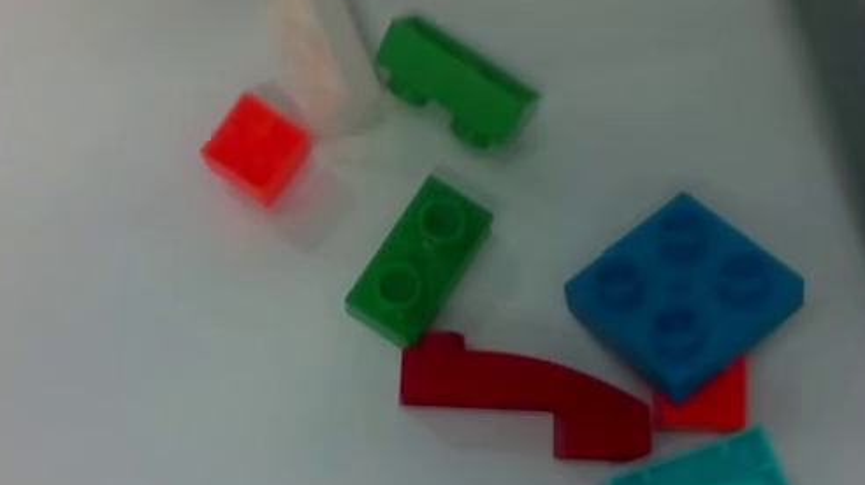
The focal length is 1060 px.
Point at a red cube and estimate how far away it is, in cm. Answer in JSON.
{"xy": [257, 152], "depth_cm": 21.5}
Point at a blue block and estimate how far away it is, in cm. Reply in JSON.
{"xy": [686, 292], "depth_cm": 20.3}
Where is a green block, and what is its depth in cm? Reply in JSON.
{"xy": [405, 285], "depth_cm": 21.1}
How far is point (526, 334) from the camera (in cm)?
21.7
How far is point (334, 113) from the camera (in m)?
0.222
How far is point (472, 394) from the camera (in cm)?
20.4
